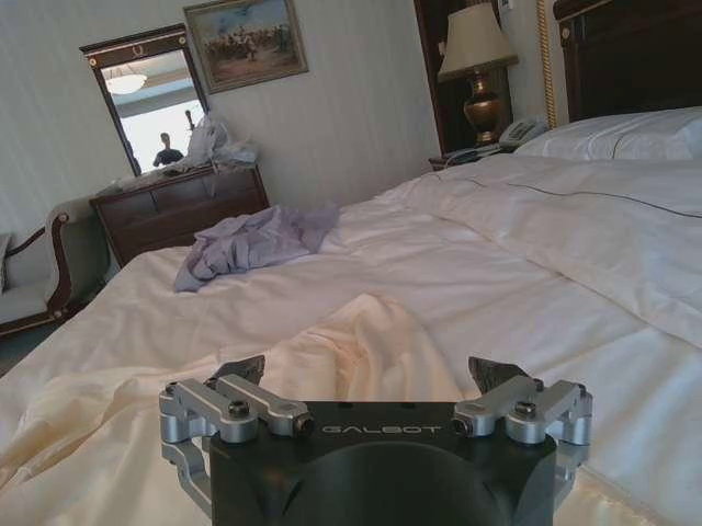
How distant is the spot at pixel (678, 109) from the cream fabric near (121, 438) (m)?
approximately 1.93 m
How distant is the spot at pixel (97, 419) from the spot at pixel (349, 126) (m)?
approximately 3.29 m
How distant is the spot at pixel (167, 274) from the spot at pixel (287, 336) (m)?
approximately 0.79 m
How distant is the spot at pixel (478, 95) from the spot at pixel (121, 160) (m)?
approximately 2.64 m
Of the spot at pixel (167, 274) and the cream fabric near (121, 438), which sits deeper in the scene?
the spot at pixel (167, 274)
How far does the camera sit from the spot at pixel (121, 160) (m)?
approximately 3.29 m
Estimate the camera's range to the spot at pixel (349, 126). Measure in m.
approximately 3.57 m
From where the camera sits, does the spot at pixel (287, 336) lie nearer than the spot at pixel (478, 95)? True or false?
true
